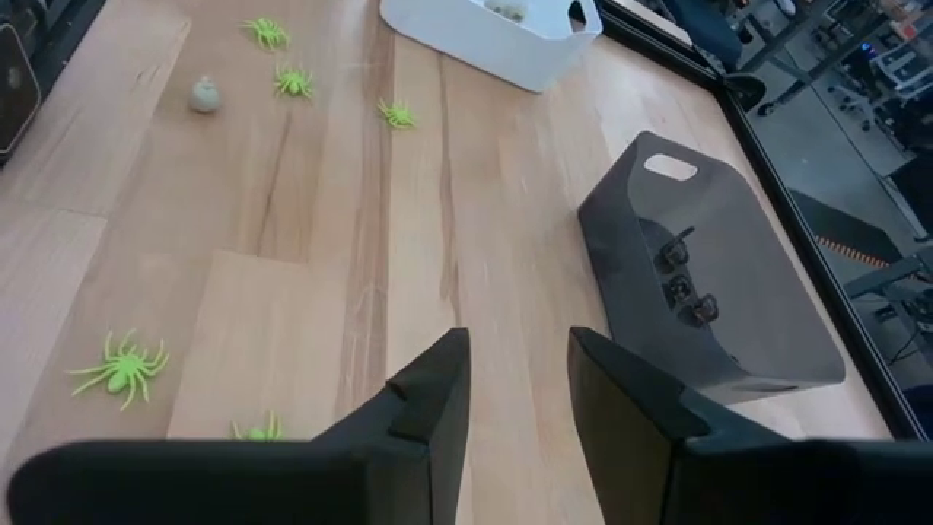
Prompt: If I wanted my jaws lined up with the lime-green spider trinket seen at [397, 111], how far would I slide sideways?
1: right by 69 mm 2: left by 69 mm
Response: 2

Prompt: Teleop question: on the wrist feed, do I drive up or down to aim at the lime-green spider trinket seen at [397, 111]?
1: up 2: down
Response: 1

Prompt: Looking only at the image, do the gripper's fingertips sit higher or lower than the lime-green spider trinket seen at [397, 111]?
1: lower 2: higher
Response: 1

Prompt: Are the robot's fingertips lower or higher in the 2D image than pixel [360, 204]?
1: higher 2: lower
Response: 2

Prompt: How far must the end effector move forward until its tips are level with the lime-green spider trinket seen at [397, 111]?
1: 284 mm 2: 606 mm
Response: 1

